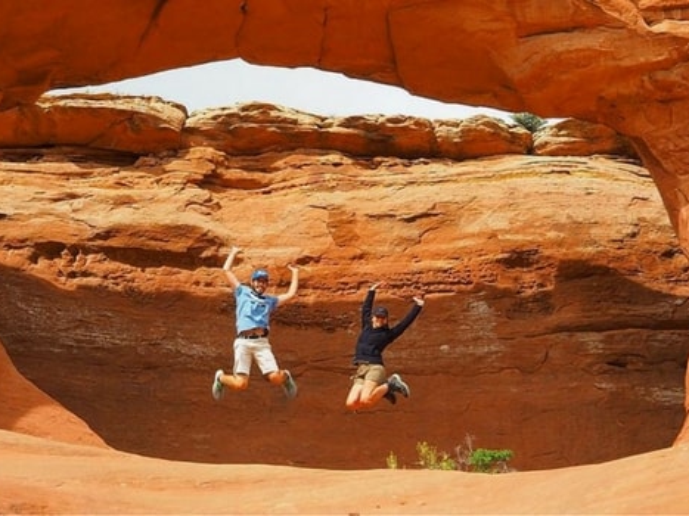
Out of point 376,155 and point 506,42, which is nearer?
point 506,42

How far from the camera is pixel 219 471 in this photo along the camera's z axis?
25.2 feet

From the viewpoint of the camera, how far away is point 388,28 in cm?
1410

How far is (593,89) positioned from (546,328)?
486cm

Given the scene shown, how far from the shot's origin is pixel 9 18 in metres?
13.4

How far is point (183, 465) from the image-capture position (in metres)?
7.83

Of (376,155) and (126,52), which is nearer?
(126,52)

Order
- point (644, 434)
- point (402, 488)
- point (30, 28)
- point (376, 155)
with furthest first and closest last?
point (376, 155) > point (644, 434) > point (30, 28) > point (402, 488)

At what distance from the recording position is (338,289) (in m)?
18.2

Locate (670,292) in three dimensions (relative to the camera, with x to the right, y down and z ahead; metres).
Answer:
(4.63, 0.49, 17.81)

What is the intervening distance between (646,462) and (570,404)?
1001cm

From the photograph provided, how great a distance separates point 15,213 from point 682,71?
31.6 feet

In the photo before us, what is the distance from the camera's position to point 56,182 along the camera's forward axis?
19.1 meters

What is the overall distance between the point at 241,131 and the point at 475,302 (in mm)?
5160

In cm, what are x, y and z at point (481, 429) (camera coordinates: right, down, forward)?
(186, 233, 1694)

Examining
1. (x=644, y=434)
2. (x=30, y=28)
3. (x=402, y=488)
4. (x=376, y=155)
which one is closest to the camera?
(x=402, y=488)

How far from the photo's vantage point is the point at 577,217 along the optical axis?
18612mm

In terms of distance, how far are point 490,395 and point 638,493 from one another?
34.9ft

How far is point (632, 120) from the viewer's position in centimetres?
1389

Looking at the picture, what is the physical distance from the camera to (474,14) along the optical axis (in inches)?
541

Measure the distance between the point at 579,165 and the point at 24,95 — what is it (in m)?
9.31

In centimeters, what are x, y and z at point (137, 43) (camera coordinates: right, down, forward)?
(-239, -248, 1436)
